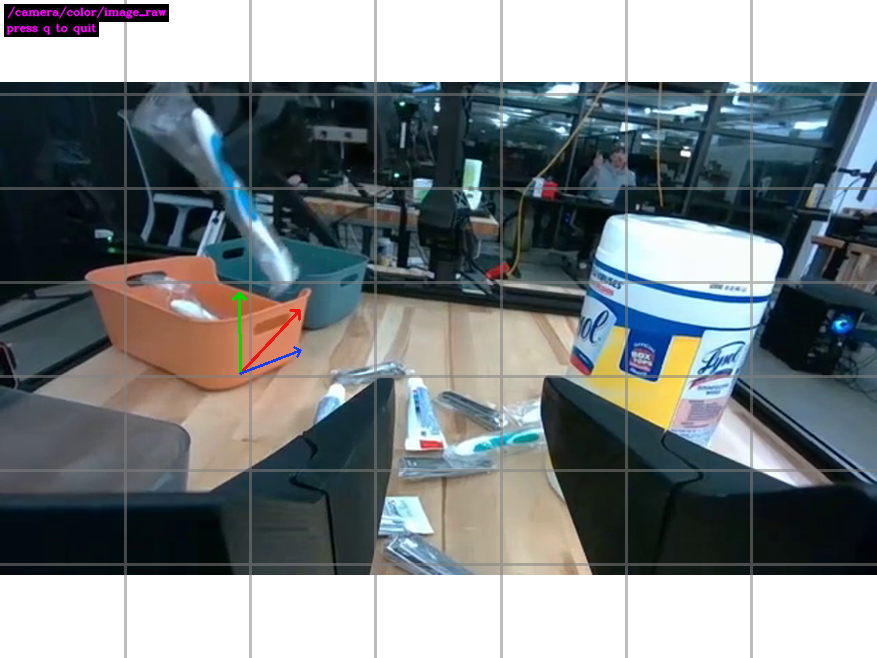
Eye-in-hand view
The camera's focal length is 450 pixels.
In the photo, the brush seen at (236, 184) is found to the left of the gripper.
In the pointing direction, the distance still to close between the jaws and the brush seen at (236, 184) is 0.217 m.
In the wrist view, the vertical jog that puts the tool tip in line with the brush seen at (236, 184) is 0.044 m up.
